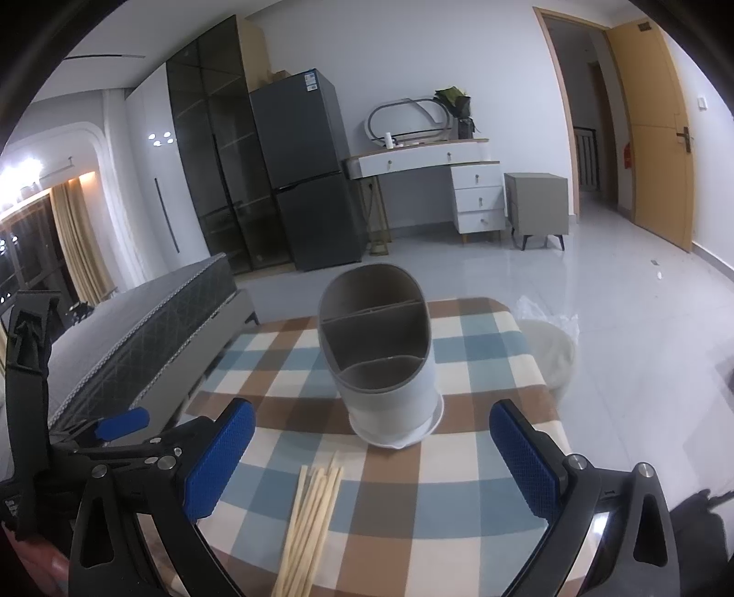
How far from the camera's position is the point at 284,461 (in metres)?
0.31

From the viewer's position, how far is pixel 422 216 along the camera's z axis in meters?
2.24

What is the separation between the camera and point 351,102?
173.7cm

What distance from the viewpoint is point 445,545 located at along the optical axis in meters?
0.19

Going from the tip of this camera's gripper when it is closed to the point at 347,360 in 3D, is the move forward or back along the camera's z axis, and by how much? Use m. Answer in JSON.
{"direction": "forward", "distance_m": 0.173}

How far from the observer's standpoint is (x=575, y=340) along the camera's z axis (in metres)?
0.81

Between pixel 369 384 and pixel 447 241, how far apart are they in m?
1.91

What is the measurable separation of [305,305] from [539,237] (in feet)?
5.57

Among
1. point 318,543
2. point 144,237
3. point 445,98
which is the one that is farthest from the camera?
point 144,237

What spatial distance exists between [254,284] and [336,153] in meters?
1.16

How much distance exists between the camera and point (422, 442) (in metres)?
0.30

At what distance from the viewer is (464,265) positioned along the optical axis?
1581 mm

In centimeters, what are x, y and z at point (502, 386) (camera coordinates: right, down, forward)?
(17.2, 9.0, 34.5)

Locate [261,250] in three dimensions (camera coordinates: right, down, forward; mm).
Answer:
(-896, -545, 2083)

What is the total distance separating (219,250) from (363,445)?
7.696 feet

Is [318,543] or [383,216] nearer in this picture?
[318,543]

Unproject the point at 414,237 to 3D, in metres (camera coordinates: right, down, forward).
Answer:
(0.326, -0.664, 2.220)

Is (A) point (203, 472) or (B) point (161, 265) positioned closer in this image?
(A) point (203, 472)

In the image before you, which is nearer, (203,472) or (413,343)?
(203,472)

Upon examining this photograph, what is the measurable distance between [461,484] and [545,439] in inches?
8.35

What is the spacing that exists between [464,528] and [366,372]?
184 millimetres

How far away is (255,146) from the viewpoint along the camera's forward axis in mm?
1624

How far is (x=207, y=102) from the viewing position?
1.42 meters

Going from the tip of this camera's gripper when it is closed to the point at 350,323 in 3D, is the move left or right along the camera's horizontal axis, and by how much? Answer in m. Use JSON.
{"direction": "left", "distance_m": 0.025}

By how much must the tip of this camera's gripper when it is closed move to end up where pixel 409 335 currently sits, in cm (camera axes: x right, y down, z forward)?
(3.6, -2.0, 16.3)

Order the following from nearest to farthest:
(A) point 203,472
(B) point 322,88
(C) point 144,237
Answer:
(A) point 203,472
(B) point 322,88
(C) point 144,237

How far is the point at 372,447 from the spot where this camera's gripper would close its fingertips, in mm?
215
